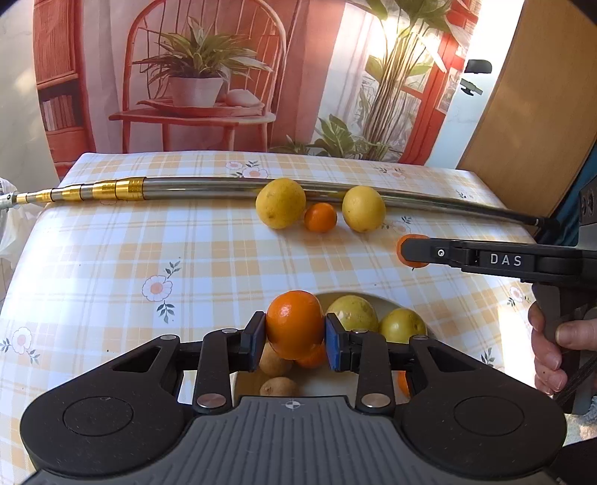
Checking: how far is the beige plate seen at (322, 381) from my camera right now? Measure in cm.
21.2 centimeters.
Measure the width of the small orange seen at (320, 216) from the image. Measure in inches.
1.5 inches.
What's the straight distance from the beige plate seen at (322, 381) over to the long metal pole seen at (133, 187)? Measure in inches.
12.1 inches.
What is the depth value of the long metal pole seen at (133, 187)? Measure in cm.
30.6 centimeters.
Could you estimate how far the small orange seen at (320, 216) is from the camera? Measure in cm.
32.0 centimeters.
